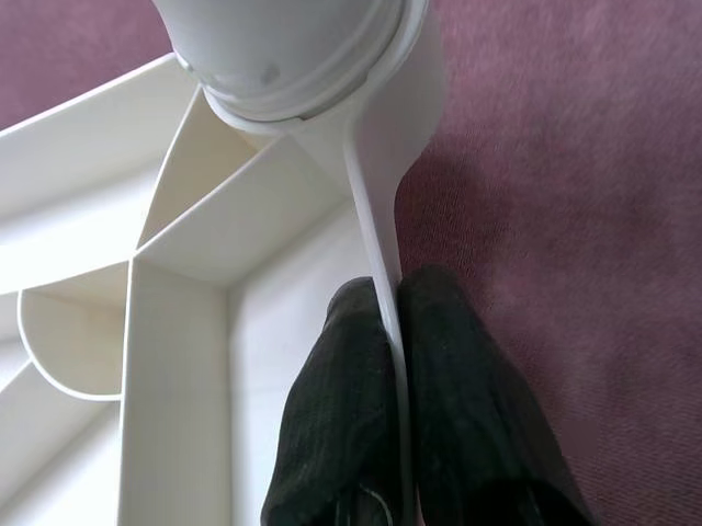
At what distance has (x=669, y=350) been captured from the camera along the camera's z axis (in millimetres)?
134

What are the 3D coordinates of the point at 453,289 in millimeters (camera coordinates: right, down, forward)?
(17, 5, 76)

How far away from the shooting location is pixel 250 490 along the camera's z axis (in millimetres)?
138

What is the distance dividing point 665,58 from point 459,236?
3.91 inches

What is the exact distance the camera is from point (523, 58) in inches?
7.38

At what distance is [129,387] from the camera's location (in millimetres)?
130

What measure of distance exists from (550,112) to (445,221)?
0.195ft

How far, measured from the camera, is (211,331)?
161mm

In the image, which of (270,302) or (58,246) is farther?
(58,246)

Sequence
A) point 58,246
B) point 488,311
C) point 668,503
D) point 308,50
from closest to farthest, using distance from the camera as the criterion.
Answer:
point 308,50 < point 668,503 < point 488,311 < point 58,246

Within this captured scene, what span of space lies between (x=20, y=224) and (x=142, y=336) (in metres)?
0.154

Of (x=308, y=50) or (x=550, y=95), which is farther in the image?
(x=550, y=95)

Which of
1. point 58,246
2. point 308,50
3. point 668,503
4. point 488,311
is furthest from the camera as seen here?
point 58,246

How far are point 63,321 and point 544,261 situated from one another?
17.7 cm

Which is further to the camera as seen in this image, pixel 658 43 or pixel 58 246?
pixel 58 246

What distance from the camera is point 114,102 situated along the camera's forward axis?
18.0cm

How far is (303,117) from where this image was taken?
0.290 feet

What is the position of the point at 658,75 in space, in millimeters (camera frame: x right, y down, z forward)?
(112, -69, 163)

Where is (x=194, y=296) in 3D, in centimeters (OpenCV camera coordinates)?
(-5.8, 1.2, 16.1)

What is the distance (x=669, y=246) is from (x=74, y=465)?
23.8 cm

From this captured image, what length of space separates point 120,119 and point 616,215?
0.649 ft

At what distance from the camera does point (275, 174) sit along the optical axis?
5.28 inches

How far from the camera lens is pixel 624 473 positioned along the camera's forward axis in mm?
129
